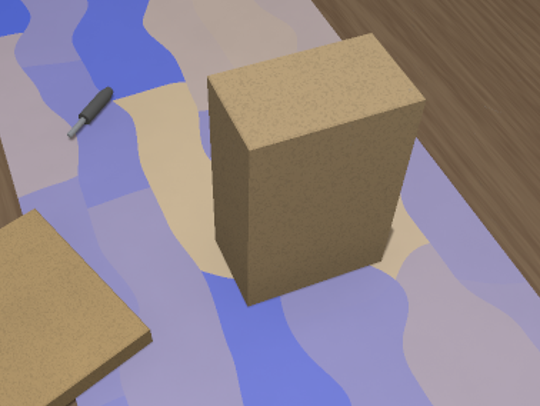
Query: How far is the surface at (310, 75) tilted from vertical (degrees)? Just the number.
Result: 90
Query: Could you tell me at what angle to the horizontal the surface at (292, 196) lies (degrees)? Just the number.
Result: 90
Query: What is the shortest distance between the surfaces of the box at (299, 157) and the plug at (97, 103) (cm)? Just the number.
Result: 13.0
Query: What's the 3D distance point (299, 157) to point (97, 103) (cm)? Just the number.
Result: 22.2
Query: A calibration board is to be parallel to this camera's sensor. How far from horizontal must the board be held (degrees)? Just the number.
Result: 41
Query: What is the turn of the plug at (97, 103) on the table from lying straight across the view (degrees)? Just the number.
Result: 65
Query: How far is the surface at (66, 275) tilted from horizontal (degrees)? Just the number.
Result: 0
